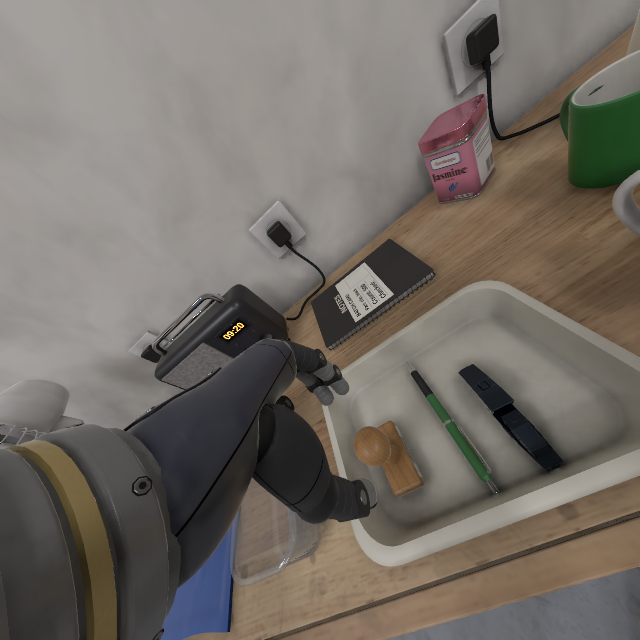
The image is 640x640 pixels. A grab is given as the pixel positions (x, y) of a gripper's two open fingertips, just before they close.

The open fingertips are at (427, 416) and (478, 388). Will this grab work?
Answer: No

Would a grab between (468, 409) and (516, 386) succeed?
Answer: Yes

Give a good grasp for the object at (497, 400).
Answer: [[465, 402], [506, 381]]

